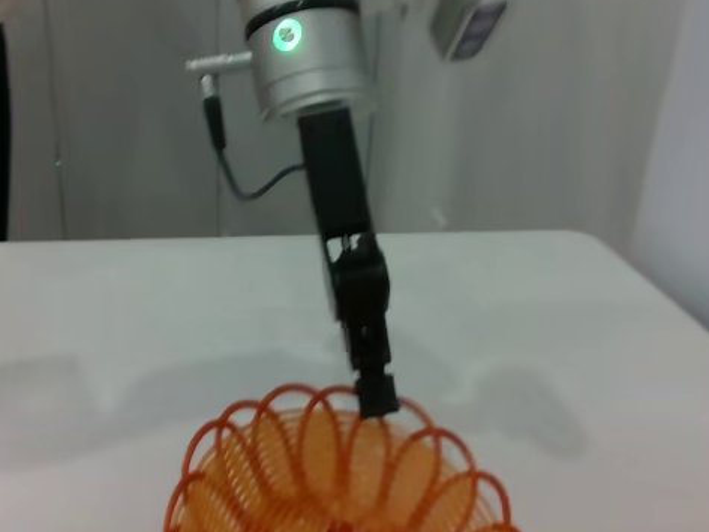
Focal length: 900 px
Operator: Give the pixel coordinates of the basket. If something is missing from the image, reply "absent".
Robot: (347,511)
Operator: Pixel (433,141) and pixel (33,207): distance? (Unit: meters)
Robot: approximately 0.973 m
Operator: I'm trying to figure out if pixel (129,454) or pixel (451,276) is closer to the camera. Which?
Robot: pixel (129,454)
